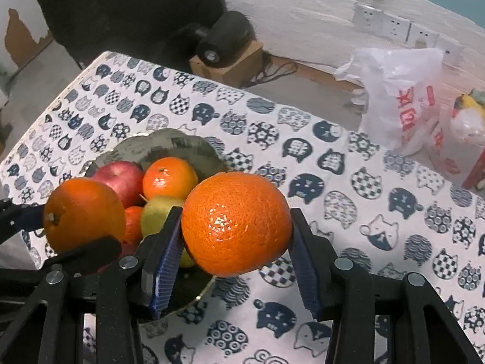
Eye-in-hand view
Q: Is a gripper opening of 100 millimeters wide enough to fit around the orange @ (235, 218)? Yes or no?
A: yes
Q: The box @ (246, 67) is fixed. To meet it, should the white plastic bag @ (400, 80) go farther from the camera or closer to the camera? Reply with one of those two words.
A: farther
Q: In the frame, which way do you look from the orange @ (235, 218) to find the white plastic bag @ (400, 80): down or up?
A: up
Q: Which way across the photo must the orange @ (235, 218) be dragged so that it reaches the white plastic bag @ (400, 80)? Answer right or left.
A: right
Q: hey, quick one: if someone slid the orange @ (235, 218) over to the white plastic bag @ (400, 80), would it be getting closer to the camera or farther from it?
A: farther
